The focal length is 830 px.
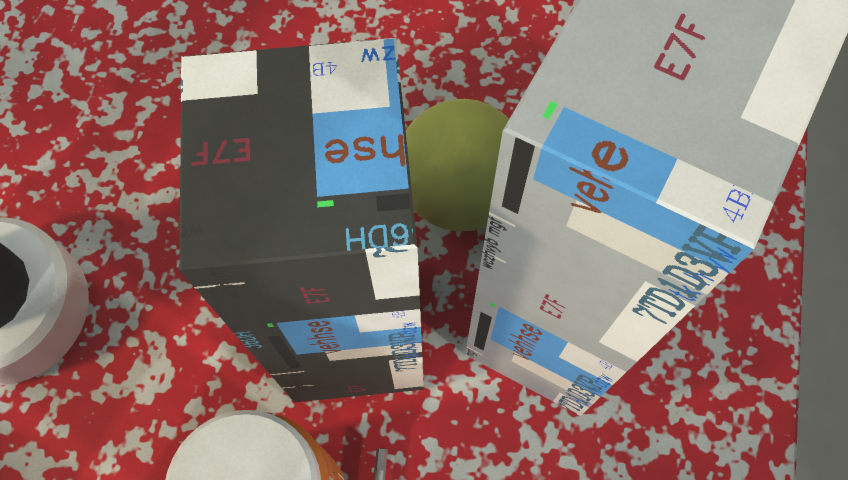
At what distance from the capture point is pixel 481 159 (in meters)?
0.388

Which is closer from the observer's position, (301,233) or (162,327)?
(301,233)

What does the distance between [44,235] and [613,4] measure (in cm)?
31.3

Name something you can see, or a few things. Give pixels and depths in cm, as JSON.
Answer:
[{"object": "box", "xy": [639, 178], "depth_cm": 19.4}]

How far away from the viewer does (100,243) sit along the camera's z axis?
44.2cm

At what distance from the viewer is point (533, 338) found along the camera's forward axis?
334mm

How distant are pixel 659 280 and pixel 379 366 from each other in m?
0.158

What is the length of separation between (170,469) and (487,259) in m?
0.139

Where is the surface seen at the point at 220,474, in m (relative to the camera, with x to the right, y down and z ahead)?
(-0.074, 0.085, 0.300)

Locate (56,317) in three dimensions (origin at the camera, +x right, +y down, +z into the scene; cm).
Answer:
(-17.5, 3.7, 39.5)

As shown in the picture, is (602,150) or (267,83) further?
(267,83)

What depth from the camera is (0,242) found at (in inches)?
15.96

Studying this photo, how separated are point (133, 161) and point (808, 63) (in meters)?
0.362

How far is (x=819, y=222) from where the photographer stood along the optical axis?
0.977m

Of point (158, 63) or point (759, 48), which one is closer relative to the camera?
point (759, 48)

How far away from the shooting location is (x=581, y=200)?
210 millimetres

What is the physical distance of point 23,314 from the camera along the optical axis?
15.43 inches

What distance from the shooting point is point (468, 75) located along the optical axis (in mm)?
478
